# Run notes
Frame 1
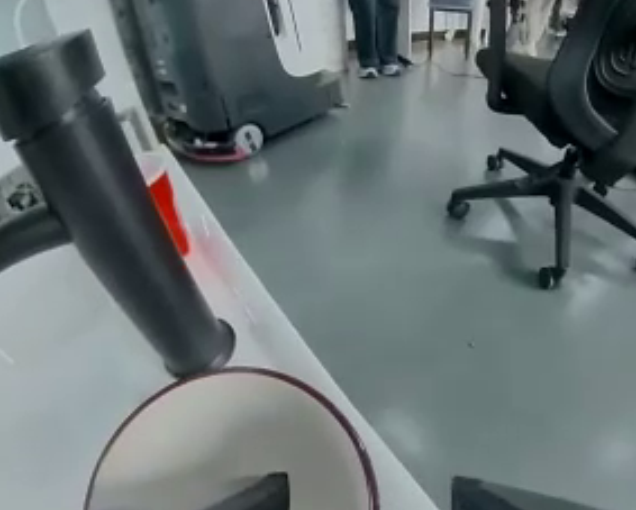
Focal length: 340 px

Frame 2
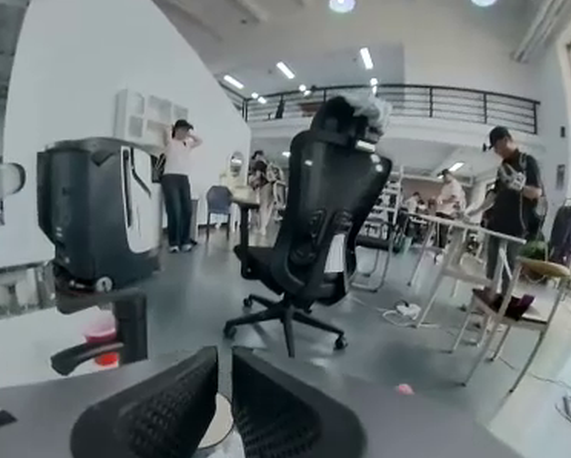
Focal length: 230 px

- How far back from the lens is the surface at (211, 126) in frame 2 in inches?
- 140 in
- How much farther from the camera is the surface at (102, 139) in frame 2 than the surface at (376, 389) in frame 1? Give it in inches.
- 19 in
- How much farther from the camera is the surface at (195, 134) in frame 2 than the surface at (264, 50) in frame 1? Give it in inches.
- 53 in
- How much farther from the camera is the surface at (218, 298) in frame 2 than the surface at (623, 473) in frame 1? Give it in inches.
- 45 in
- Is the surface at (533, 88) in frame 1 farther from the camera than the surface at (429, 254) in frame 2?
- Nope
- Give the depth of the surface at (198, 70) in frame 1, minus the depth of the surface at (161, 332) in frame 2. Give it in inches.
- 8 in
